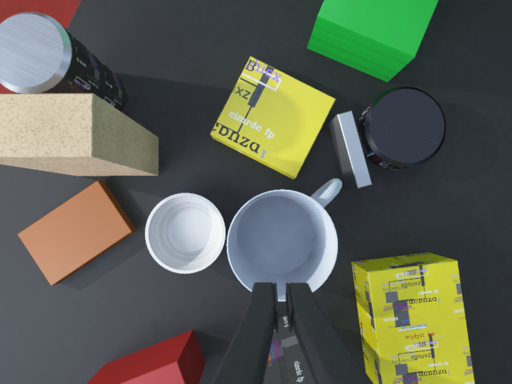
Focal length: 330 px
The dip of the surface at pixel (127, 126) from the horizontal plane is 90°.
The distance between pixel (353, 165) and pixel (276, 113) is 10 cm.
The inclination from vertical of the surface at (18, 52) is 90°.
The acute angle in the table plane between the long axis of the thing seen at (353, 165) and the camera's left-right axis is 75°.
